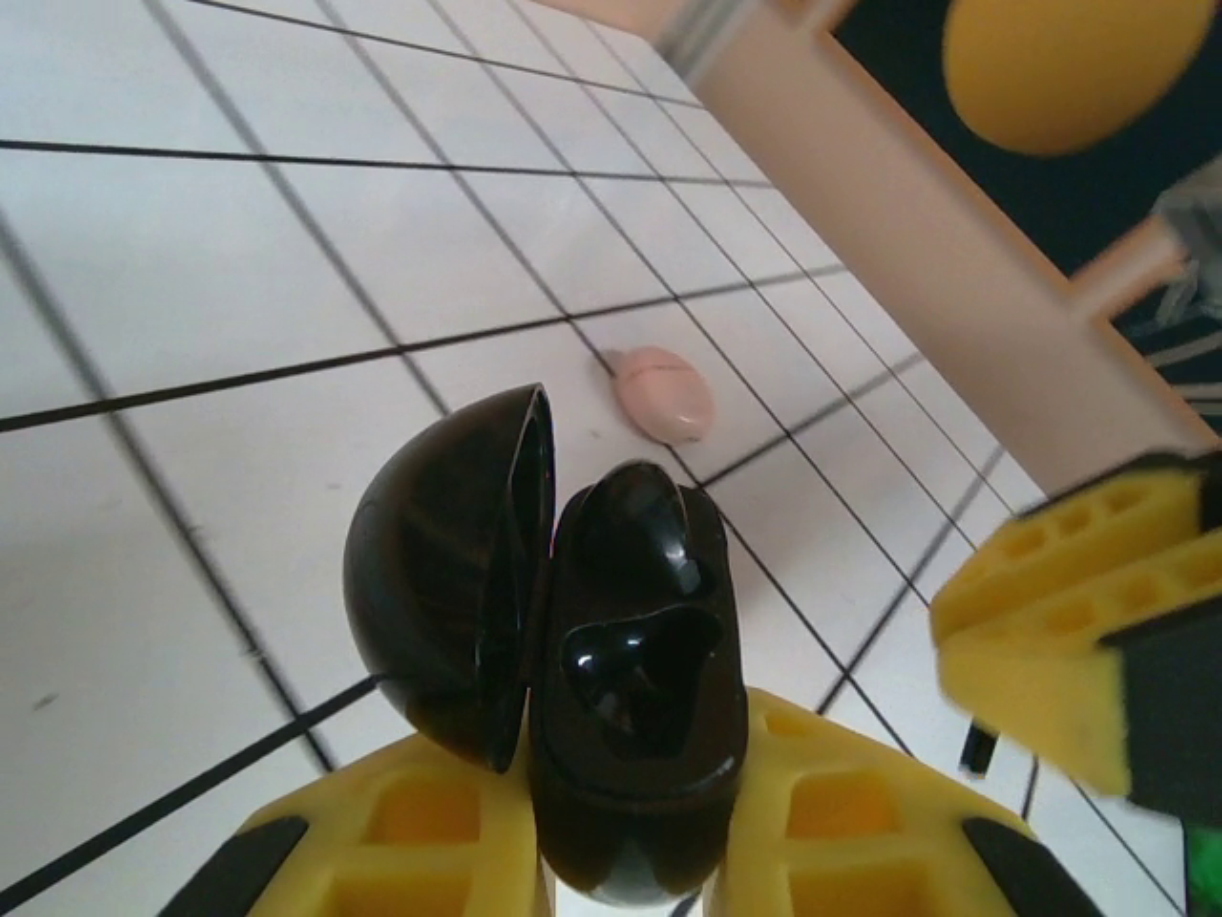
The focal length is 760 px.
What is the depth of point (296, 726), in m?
0.181
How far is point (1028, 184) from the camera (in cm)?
62.5
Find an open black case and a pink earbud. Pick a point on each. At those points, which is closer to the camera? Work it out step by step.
Open black case: at (632, 650), depth ~ 7.4 cm
Pink earbud: at (663, 392), depth ~ 32.7 cm
Compare the depths: 7.4 < 32.7
Closer: open black case
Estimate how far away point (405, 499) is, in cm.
7.0
